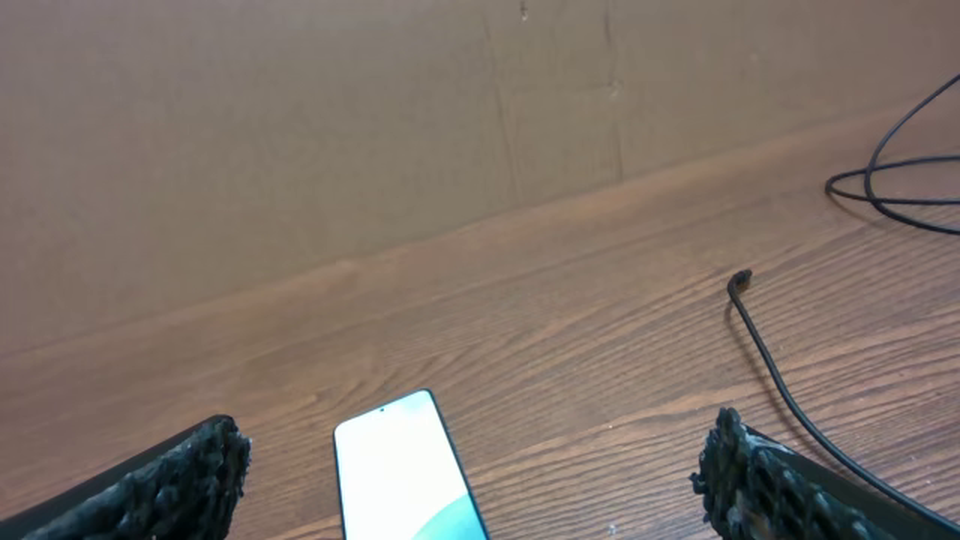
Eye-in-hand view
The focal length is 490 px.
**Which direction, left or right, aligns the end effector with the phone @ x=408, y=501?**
left

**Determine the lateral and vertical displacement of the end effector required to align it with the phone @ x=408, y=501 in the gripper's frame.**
left 4.1 cm; down 16.7 cm

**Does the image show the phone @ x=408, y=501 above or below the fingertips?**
below

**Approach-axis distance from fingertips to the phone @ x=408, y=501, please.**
12.0 cm

